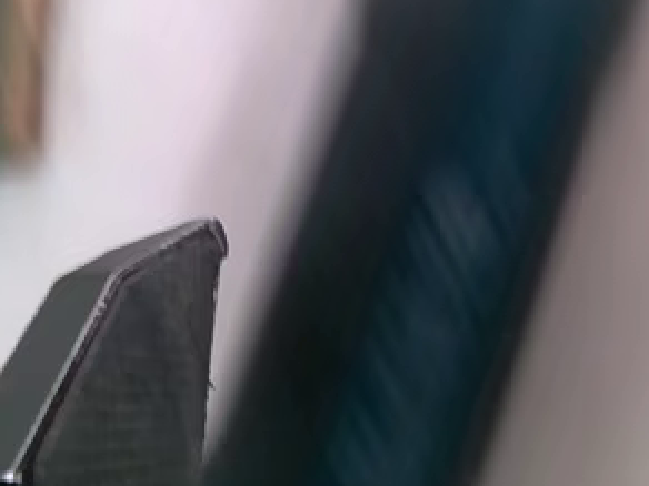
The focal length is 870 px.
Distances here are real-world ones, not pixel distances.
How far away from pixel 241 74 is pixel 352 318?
50 mm

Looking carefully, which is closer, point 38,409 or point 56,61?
point 38,409

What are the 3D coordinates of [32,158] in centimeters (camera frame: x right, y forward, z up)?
(-4.9, 15.2, 1.4)

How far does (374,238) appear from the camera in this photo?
0.117 metres

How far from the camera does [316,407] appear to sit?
11.6 centimetres

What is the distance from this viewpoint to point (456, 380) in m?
0.113

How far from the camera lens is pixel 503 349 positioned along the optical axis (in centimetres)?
11.7

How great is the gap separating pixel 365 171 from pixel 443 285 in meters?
0.020

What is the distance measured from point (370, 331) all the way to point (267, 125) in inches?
1.73

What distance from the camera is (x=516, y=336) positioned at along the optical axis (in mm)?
130

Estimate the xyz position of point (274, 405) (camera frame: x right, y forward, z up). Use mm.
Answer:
(-6, 119, -21)

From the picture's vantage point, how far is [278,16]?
0.469 ft

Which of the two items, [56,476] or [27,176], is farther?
[27,176]

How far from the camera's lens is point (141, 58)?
0.148 m

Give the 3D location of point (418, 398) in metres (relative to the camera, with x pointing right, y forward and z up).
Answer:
(0.012, 0.113, -0.020)

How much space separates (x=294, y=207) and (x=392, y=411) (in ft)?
0.132

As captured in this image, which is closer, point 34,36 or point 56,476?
point 56,476

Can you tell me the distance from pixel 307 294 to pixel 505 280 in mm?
27

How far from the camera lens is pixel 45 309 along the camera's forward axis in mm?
81

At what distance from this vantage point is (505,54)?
117mm

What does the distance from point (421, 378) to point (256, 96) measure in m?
0.056
